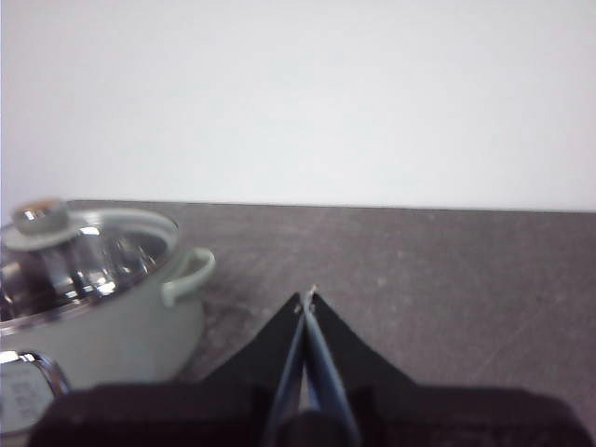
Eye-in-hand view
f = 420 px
depth reading for the steamer located at x=94, y=326 (centimeters): 33.4
the point at x=119, y=309 z distance from camera (centimeters): 34.6
real distance the point at x=119, y=309 to the steamer located at x=94, y=326 (centimeters): 2.2
